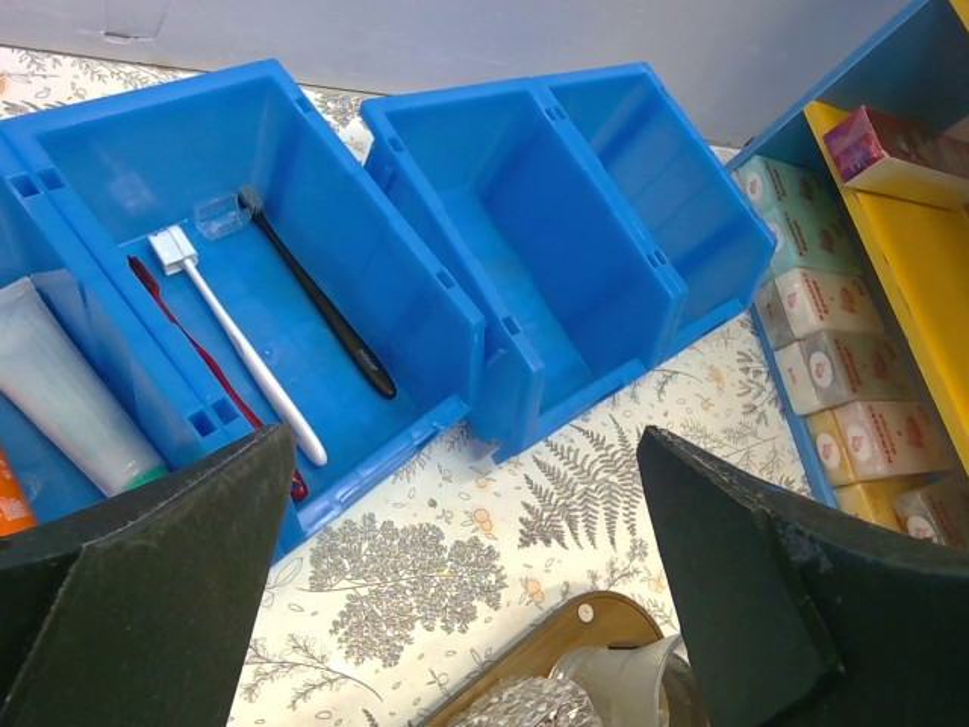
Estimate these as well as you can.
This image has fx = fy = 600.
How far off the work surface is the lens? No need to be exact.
0.38 metres.
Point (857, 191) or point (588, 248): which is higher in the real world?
Point (857, 191).
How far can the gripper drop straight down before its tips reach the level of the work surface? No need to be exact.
0.25 metres.
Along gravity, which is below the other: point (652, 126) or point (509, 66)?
Point (509, 66).
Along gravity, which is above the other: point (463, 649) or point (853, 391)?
Point (853, 391).
